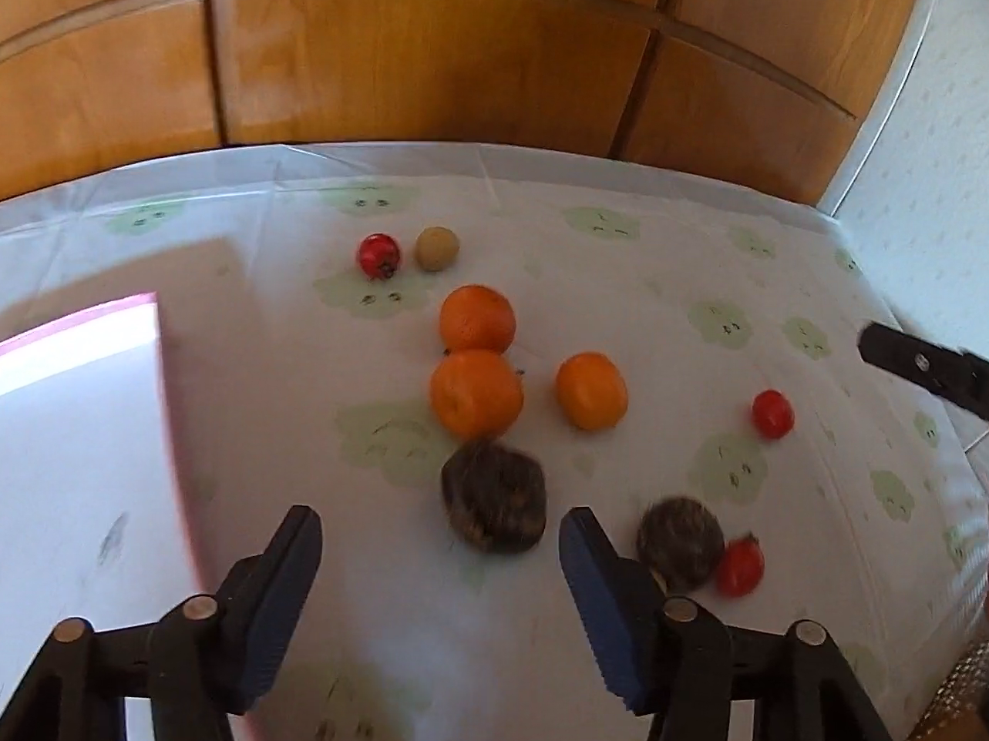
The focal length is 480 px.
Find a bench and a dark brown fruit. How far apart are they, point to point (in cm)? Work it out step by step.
Bench: at (599, 253), depth ≈ 31.7 cm
Dark brown fruit: at (495, 497), depth ≈ 17.2 cm
Gap across the image ≈ 16.6 cm
Depth gap = 31.7 − 17.2 = 14.5 cm
Straight-line distance = √(gap across the image² + depth gap²) = √(16.6² + 14.5²) = 22.0 cm
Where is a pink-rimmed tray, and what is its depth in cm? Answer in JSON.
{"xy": [59, 330], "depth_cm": 18.4}
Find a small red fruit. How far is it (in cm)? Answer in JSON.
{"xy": [741, 566], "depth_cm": 17.1}
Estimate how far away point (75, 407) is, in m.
0.187
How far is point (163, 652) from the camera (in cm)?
5.9
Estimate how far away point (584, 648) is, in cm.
16.7
